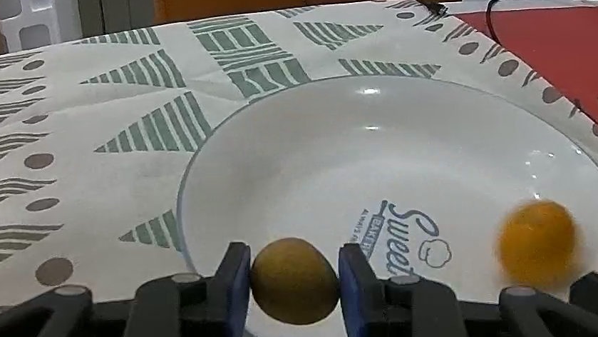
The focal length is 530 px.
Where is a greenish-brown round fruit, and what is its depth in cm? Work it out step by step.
Pixel: (294, 281)
Edge pixels: (264, 313), (322, 255)
Size in pixels = sqrt((322 - 264)**2 + (313 - 255)**2) = 82 px
Physical size ~ 2.1 cm
Depth = focal length * physical size / size in pixels = 530 * 2.1 / 82 = 13.6 cm
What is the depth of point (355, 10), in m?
0.489
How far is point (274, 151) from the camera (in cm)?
27.2
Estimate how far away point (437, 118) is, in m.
0.295
